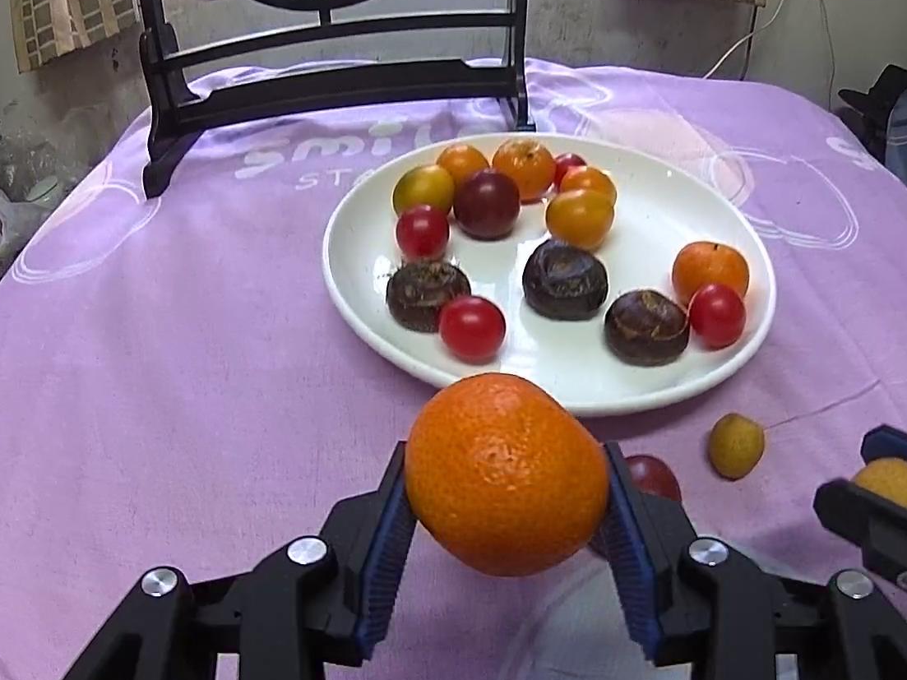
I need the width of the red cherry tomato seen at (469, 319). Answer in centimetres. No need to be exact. About 3 centimeters.
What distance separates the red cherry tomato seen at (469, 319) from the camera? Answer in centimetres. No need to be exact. About 22 centimeters.
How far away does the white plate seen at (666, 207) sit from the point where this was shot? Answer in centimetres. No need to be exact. About 34 centimeters.
